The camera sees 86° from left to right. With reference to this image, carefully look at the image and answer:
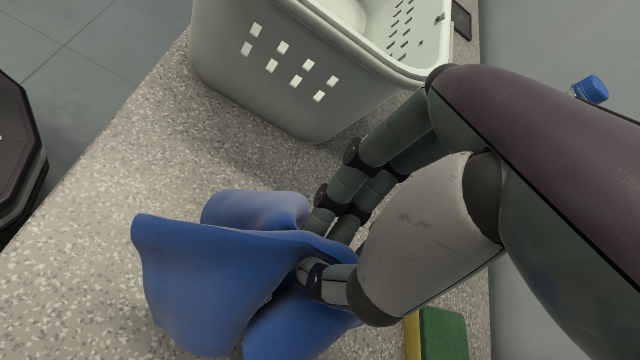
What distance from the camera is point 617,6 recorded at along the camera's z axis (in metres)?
0.532

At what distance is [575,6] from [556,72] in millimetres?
146

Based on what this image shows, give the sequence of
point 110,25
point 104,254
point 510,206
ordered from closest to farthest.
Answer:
1. point 510,206
2. point 104,254
3. point 110,25

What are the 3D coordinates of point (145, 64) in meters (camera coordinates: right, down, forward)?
(-0.692, -0.458, 1.355)

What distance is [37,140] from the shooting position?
0.845 m

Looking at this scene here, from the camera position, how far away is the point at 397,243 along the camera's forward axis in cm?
9.1

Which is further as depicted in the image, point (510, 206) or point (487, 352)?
point (487, 352)

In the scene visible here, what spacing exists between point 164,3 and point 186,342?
1.703 metres

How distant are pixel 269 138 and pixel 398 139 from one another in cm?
25.9

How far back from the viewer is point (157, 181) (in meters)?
0.303

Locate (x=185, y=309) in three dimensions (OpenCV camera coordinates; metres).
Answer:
(-0.075, 0.073, 0.191)

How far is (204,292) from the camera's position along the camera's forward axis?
18.2 cm

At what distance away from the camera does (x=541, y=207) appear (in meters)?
0.063

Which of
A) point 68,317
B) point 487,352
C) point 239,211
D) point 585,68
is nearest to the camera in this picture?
point 239,211

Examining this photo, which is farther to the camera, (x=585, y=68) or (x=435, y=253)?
(x=585, y=68)

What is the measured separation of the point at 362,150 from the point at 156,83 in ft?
0.888

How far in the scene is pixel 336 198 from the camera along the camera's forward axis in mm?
175

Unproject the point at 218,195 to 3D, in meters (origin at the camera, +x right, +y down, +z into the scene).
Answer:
(-0.073, 0.011, 0.246)

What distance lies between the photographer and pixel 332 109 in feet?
1.114

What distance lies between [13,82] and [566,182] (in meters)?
1.177

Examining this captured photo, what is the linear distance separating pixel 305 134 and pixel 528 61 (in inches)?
20.36

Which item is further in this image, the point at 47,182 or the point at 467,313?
the point at 47,182

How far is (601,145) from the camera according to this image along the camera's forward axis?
2.43 inches
